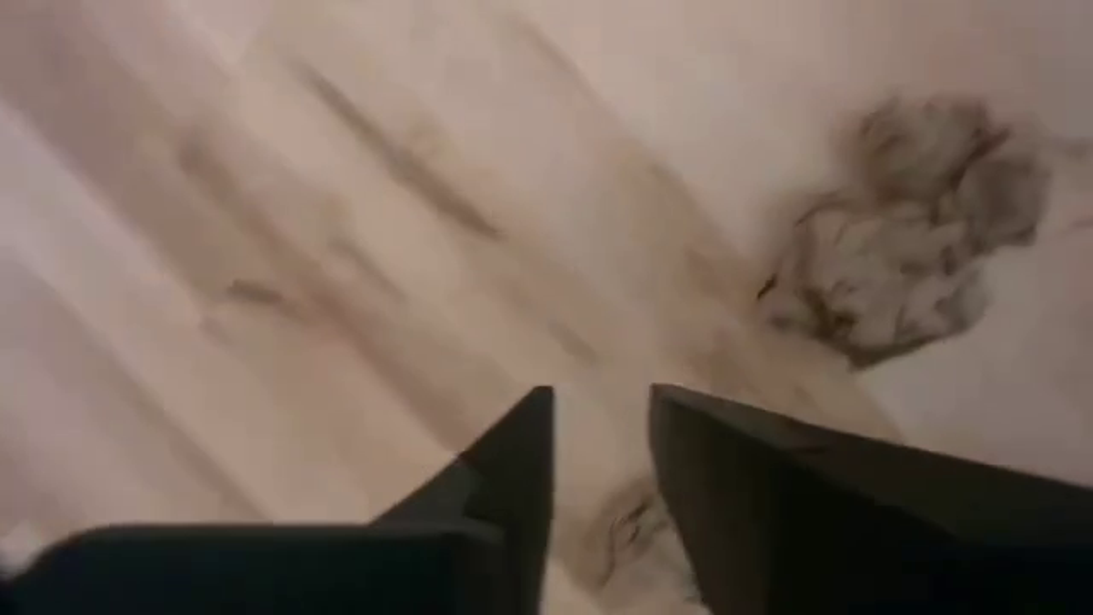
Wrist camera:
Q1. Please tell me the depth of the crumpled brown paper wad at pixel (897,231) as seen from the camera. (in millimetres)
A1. 188 mm.

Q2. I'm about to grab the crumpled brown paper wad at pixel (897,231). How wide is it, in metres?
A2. 0.060 m.

